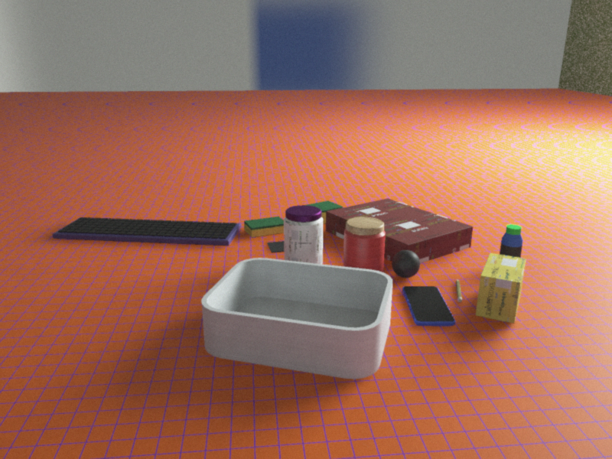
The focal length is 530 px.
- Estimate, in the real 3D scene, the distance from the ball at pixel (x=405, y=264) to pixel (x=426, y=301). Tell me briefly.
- 10.4 centimeters
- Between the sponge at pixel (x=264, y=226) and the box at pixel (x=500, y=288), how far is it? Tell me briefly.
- My estimate is 59.7 centimeters.
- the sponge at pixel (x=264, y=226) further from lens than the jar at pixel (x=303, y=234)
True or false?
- True.
